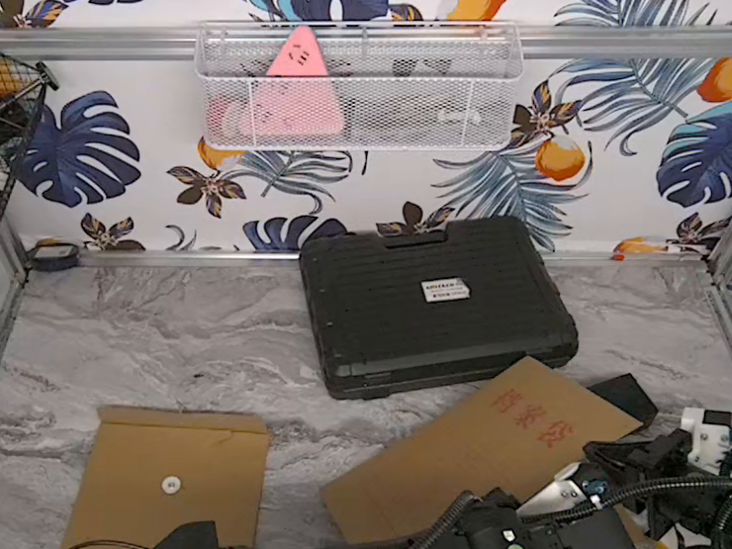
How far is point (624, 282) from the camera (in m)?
1.220
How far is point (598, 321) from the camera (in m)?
1.162
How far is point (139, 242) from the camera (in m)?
1.277
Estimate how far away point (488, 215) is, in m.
1.224
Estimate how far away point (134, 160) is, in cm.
113.8
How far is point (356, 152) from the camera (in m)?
1.122
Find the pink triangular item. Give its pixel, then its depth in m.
(298, 90), 0.938 m
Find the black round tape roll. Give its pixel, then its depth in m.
(47, 255), 1.238 m
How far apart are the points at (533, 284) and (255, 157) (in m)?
0.465
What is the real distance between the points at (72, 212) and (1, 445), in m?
0.411
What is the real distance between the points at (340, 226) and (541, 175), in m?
0.333
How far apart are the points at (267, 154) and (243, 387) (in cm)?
35.8
